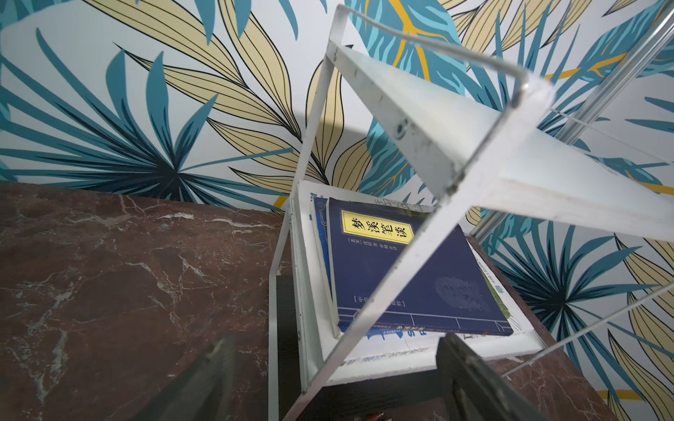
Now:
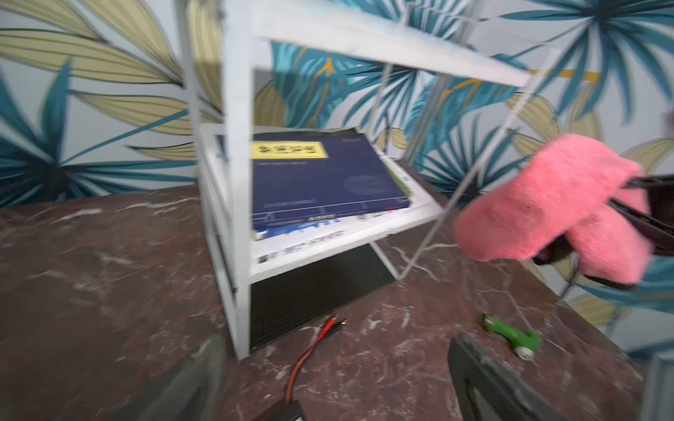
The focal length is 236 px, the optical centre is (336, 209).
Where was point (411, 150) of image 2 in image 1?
[485, 229]
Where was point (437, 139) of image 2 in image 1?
[521, 227]
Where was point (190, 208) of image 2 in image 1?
[262, 234]
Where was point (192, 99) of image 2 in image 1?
[304, 156]
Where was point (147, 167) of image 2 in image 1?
[240, 188]
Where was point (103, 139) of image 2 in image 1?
[215, 158]
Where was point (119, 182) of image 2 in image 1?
[214, 195]
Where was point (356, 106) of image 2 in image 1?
hidden
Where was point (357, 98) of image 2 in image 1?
hidden
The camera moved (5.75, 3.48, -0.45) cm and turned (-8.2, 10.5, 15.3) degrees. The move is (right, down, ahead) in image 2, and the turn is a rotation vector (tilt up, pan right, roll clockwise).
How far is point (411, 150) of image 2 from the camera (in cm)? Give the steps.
In image 1: (485, 229)
Lens distortion: small
Without the rotation = (485, 229) rotated by (8.2, -10.5, -15.3) degrees = (427, 164)
Parallax in x = 427 - 411 = 16 px
Pixels from centre = 427 - 336 = 91 px
Depth = (focal length * move right - pixels from centre * move ahead) / parallax = (236 * 5.75 - 91 * (-0.45)) / 16 = (1357 - (-40.95)) / 16 = 1397.95 / 16 = 87.4 cm
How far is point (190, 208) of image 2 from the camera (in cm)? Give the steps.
In image 1: (262, 234)
Lens distortion: small
Without the rotation = (262, 234) rotated by (8.2, -10.5, -15.3) degrees = (218, 227)
Parallax in x = 218 - 190 = 28 px
Pixels from centre = 218 - 336 = -118 px
Depth = (focal length * move right - pixels from centre * move ahead) / parallax = (236 * 5.75 - (-118) * (-0.45)) / 28 = (1357 - 53.1) / 28 = 1303.9 / 28 = 46.6 cm
